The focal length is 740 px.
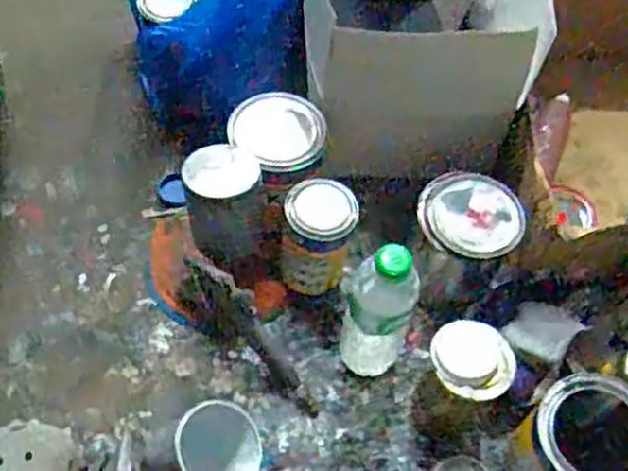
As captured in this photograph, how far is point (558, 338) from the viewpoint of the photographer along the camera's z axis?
737 millimetres

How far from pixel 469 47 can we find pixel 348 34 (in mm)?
123

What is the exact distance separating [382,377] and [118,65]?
1.678 feet

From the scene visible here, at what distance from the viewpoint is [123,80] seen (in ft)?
3.134

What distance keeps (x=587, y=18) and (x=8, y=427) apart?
79.8 cm

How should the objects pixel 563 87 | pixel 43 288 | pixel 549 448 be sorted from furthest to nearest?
1. pixel 563 87
2. pixel 43 288
3. pixel 549 448

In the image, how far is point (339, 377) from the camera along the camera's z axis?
79.7 centimetres

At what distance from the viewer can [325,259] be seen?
0.810m

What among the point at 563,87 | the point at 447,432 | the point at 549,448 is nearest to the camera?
the point at 549,448

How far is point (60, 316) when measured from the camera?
2.736 feet

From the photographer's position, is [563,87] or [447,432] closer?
[447,432]

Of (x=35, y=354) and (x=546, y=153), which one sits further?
(x=546, y=153)

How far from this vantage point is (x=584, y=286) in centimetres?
76.0

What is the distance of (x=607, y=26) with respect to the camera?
2.962 feet

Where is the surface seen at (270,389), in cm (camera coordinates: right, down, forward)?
(-4.6, 16.2, 78.4)

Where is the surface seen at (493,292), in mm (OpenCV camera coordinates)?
(188, 60, 778)

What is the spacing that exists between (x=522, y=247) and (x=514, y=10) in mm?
343

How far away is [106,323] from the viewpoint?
824 mm

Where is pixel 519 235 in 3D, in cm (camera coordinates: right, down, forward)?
(20.3, 0.0, 73.4)

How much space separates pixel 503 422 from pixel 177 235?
1.362 feet

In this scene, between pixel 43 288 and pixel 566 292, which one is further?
pixel 43 288

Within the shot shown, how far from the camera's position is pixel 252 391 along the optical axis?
0.783m

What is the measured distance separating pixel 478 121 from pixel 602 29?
0.243m
